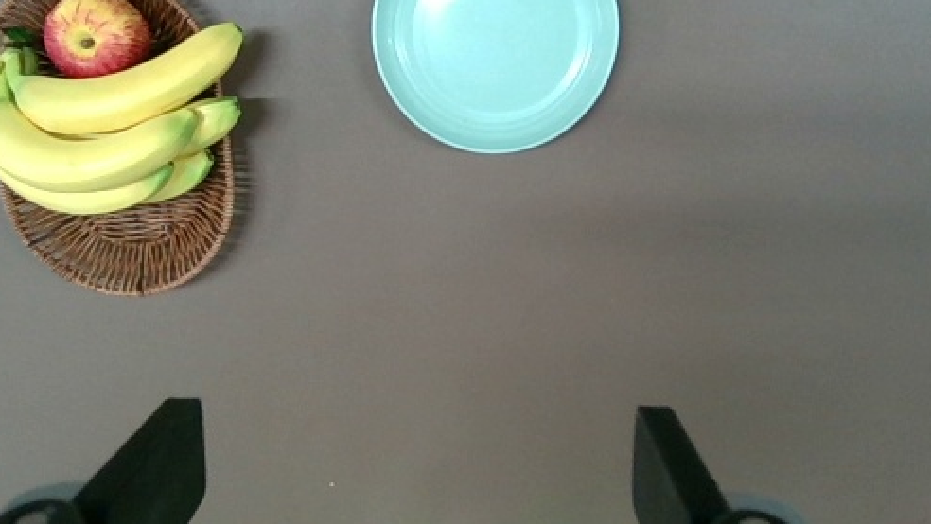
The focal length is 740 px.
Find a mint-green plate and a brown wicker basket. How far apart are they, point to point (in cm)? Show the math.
Mint-green plate: pixel (494, 21), depth: about 60.9 cm
Brown wicker basket: pixel (146, 248), depth: about 65.3 cm
Offset across the image: about 36.5 cm
Depth offset = 65.3 - 60.9 = 4.4 cm
Total distance = sqrt(offset across the image^2 + depth offset^2) = sqrt(36.5^2 + 4.4^2) = 36.8 cm
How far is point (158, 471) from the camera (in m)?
0.128
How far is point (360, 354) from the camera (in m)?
0.679
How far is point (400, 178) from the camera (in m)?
0.644
